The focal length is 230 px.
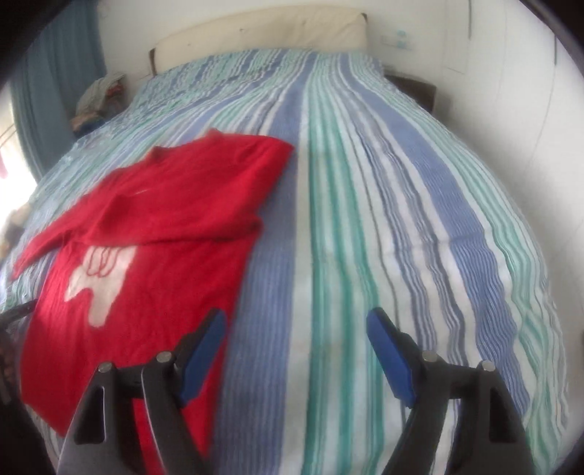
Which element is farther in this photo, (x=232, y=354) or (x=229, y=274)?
(x=229, y=274)

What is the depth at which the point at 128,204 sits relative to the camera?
24.6cm

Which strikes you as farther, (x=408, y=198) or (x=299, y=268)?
(x=408, y=198)

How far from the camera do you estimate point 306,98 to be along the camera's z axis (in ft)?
1.53

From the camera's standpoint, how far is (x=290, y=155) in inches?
10.88

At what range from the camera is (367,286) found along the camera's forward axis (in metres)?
0.17

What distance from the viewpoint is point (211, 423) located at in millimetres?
109

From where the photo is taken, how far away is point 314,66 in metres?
0.86

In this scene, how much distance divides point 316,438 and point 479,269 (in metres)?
0.20

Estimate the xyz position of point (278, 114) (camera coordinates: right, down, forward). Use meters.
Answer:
(-0.030, -0.266, 0.381)

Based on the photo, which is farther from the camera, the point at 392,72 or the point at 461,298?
the point at 392,72

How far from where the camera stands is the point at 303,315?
155 millimetres

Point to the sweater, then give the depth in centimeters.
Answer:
[153,238], 20.5 centimeters

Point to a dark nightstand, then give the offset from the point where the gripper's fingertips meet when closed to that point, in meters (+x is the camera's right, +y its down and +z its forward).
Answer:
(412, 87), offset (0.720, -1.028, 0.824)

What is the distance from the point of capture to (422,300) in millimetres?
151

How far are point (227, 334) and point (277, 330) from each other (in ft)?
0.12

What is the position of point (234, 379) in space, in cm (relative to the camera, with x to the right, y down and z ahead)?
(-4.0, 8.6, 13.0)

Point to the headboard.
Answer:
[255,33]

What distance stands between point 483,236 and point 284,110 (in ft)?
1.36

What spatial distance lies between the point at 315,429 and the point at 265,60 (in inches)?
58.33
